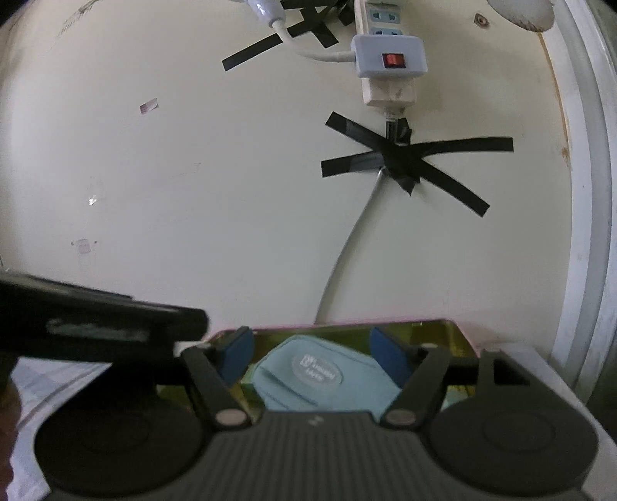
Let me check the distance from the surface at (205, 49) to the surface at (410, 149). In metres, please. About 0.279 metres
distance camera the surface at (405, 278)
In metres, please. About 0.321 metres
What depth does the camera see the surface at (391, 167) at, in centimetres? About 28.1 centimetres
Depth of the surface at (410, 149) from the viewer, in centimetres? About 27.5 centimetres
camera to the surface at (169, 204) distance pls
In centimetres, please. About 32.3 centimetres
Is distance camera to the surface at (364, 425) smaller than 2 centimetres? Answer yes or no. No
